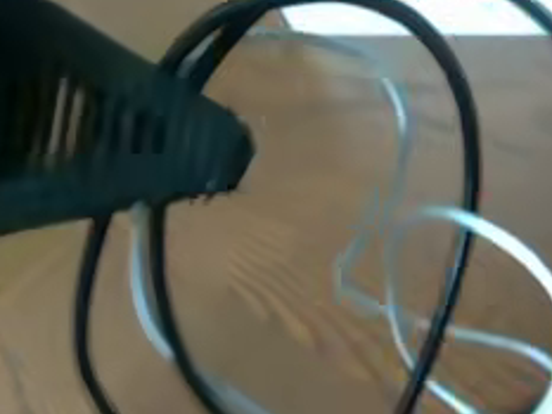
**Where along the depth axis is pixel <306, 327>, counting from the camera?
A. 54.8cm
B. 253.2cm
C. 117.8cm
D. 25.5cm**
A

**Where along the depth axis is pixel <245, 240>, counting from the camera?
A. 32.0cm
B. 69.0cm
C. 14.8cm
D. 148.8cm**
B

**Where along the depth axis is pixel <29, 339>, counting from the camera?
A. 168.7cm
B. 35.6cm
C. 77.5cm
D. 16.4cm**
C

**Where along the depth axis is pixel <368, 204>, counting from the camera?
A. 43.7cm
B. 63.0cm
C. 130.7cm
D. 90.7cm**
B

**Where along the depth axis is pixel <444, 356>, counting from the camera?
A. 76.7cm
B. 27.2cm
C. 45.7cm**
C

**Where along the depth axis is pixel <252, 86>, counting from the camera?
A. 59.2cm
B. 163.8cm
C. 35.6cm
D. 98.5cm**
D

